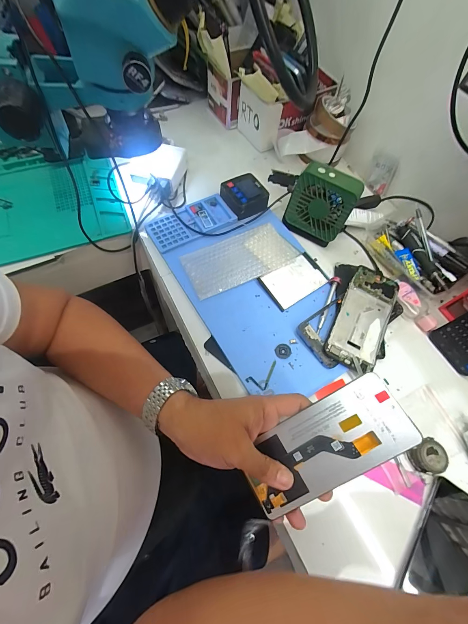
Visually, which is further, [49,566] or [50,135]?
[50,135]

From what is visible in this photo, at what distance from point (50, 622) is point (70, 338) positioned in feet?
0.812

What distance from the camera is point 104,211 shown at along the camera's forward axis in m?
0.493

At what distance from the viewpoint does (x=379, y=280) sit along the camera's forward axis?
441 mm

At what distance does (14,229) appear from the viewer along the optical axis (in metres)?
0.469

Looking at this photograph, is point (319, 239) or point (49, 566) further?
point (319, 239)

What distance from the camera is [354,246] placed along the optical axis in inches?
19.98

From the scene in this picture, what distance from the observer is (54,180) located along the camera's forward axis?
516 millimetres

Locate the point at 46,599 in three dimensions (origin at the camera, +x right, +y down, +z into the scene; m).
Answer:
(-0.133, 0.205, 0.188)

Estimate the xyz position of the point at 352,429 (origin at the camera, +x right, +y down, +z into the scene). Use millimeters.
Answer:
(113, 113, 260)

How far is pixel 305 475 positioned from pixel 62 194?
58.2cm

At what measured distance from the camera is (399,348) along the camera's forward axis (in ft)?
1.398

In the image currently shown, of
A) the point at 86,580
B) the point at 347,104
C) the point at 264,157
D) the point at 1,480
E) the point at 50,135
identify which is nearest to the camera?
the point at 1,480

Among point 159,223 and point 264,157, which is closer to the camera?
point 159,223

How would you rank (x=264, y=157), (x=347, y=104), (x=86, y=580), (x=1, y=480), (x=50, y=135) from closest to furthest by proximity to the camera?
1. (x=1, y=480)
2. (x=86, y=580)
3. (x=50, y=135)
4. (x=347, y=104)
5. (x=264, y=157)

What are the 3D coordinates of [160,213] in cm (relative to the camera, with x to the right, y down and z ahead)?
(-13.3, -17.7, 50.0)

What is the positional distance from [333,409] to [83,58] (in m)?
0.473

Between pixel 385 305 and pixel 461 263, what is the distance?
16.4cm

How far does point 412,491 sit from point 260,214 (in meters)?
0.461

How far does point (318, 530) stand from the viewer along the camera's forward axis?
30.8 cm

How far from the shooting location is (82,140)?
0.422 m

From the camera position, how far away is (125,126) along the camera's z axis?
42.4 centimetres

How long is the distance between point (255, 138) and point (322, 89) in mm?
151
